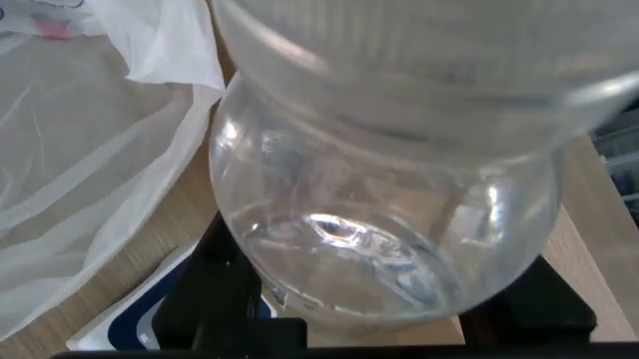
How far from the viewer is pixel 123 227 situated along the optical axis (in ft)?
0.772

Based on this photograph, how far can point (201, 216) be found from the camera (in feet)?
1.041

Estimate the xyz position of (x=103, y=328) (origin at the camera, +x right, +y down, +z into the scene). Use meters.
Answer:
(-0.140, 0.098, 0.209)

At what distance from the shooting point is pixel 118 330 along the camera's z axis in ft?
0.696

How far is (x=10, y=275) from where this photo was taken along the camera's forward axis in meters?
0.205

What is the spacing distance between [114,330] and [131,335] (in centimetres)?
1.1

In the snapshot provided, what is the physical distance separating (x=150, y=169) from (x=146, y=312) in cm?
10.5

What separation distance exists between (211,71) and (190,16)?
0.047 metres

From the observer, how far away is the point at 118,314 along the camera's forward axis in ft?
0.708

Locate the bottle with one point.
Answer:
(388, 229)

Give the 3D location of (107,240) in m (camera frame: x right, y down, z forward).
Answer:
(-0.146, 0.043, 0.222)

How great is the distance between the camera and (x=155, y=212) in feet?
0.962

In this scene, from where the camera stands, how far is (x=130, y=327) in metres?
0.216

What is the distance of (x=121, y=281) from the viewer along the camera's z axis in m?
0.264
